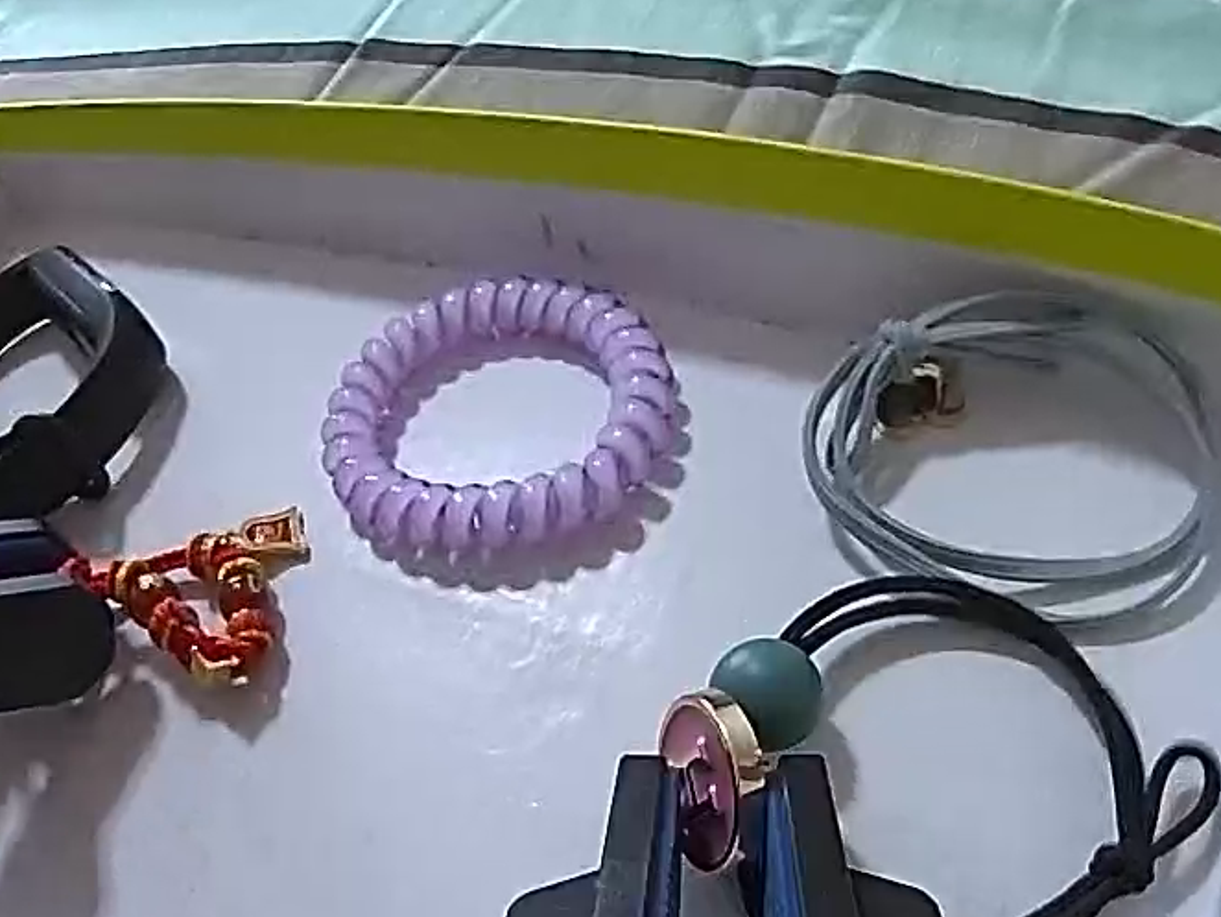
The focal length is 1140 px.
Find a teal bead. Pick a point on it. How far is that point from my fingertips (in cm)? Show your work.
Where the fingertips would meet: pixel (718, 822), depth: about 12.9 cm
Teal bead: pixel (771, 687), depth: about 13.0 cm
Forward = object depth - fingertip depth = 13.0 - 12.9 = 0.1 cm
Right of the fingertips: about 0.6 cm
Down from the fingertips: about -1.6 cm
Distance = sqrt(forward^2 + right^2 + down^2) = sqrt(0.1^2 + 0.6^2 + (-1.6)^2) = 1.7 cm
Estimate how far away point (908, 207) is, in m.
0.152
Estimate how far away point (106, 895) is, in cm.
13.4
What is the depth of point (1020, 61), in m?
0.207
